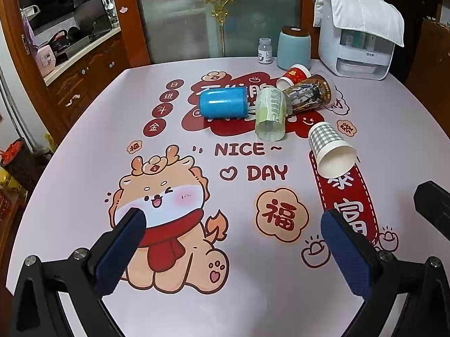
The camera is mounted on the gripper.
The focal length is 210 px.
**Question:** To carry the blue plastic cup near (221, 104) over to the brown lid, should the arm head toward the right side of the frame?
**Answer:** yes

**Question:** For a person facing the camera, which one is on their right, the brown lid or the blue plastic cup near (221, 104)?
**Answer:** the blue plastic cup

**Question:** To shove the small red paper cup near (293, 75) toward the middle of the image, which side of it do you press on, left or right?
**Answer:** right

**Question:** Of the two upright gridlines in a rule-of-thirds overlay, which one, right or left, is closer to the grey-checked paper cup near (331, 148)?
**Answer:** right

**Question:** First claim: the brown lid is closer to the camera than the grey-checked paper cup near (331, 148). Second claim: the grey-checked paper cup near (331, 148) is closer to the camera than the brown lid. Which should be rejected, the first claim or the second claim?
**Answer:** the first claim

